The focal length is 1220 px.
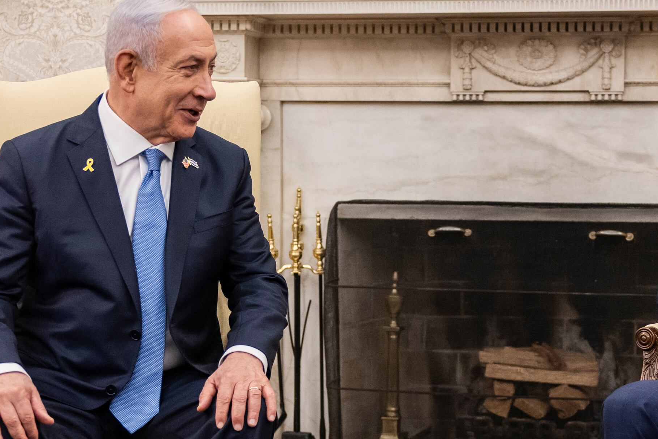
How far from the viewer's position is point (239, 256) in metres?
2.59

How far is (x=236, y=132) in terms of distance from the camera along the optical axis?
9.53 ft

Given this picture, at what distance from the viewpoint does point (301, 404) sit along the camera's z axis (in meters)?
4.40

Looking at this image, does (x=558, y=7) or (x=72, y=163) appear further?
(x=558, y=7)

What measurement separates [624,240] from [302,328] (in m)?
1.18

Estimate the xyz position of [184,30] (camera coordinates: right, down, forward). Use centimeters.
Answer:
(-28, -37, 247)

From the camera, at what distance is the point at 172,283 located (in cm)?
248

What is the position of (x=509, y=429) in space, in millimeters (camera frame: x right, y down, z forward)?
(630, 735, 4185)

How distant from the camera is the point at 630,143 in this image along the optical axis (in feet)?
13.6

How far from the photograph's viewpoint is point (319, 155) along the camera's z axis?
4.42 m

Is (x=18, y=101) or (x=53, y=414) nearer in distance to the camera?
(x=53, y=414)

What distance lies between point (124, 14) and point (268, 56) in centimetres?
191

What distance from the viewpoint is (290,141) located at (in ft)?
14.6

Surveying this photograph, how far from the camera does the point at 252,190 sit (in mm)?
2729

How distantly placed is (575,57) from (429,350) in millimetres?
1137

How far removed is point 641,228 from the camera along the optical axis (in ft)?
13.1

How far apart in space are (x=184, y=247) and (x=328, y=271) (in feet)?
5.83

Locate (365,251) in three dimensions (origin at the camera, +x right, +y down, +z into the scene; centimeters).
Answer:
(13, 11, 429)

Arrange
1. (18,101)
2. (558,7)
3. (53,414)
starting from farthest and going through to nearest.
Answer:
1. (558,7)
2. (18,101)
3. (53,414)

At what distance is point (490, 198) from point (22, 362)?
2.19 m

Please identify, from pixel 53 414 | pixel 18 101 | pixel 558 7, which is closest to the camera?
pixel 53 414

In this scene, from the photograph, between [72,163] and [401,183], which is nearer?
[72,163]

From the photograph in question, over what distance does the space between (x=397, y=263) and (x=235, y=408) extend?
6.94ft
